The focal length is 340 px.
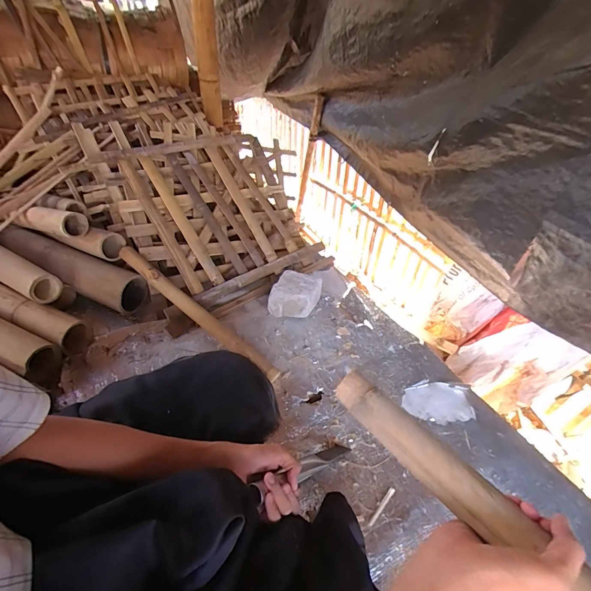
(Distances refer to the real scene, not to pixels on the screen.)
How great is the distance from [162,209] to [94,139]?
30.2 centimetres

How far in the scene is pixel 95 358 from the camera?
77.5 cm

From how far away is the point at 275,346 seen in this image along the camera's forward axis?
0.859 metres

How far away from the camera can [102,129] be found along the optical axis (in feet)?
3.477

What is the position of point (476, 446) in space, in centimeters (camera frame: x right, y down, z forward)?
(37.3, 31.0, 70.5)

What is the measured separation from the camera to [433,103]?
4.105 feet

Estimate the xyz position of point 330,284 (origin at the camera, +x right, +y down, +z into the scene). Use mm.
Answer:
(108, -33, 1070)

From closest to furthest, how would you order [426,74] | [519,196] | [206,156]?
[519,196]
[206,156]
[426,74]

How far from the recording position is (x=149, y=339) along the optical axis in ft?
2.735

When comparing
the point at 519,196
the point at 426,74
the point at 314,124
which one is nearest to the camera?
the point at 519,196

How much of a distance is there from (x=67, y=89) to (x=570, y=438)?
2.118m

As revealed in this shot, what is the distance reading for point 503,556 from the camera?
30.0cm

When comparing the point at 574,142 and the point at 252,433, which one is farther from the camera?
the point at 574,142

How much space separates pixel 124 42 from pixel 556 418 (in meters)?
2.133

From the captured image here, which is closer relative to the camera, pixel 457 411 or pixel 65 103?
pixel 457 411

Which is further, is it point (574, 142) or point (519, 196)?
point (519, 196)

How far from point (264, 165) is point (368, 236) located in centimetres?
97.2

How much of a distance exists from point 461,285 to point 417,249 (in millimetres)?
366

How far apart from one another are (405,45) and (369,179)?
0.600 meters

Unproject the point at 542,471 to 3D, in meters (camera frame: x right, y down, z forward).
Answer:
(0.485, 0.347, 0.673)

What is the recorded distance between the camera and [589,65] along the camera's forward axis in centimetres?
76.5

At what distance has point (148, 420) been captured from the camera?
50.9 centimetres

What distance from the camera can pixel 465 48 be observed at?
108.1 cm
